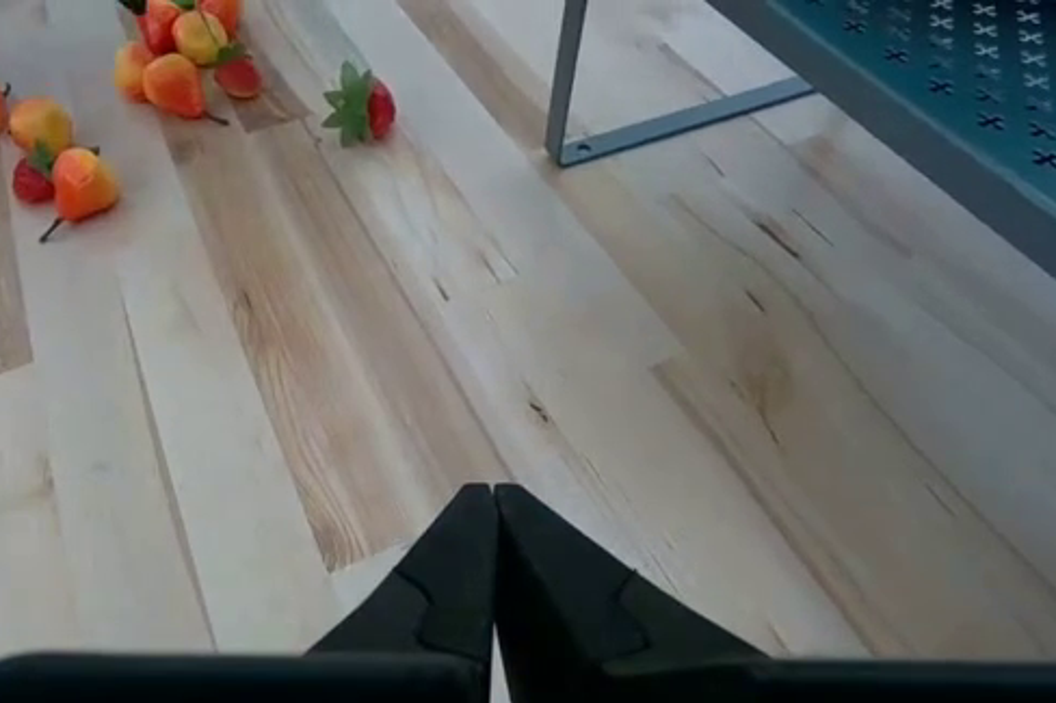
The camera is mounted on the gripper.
Q: Splitting the image down the middle and listing items per half, on which half's list, left or right, does the perforated grey rack near [977, 78] appear?
A: right
Q: Which side of the image, right or left, is farther from the orange-red fruit near [174, 89]?
A: right
Q: Going by the picture, should the orange-red fruit near [174, 89] be shifted left or right to make it less off-centre?
A: right
Q: Suppose the perforated grey rack near [977, 78] and a cup placed at the exact middle of the image trade positions. Which way does the perforated grey rack near [977, 78] travel, left or right?
A: left
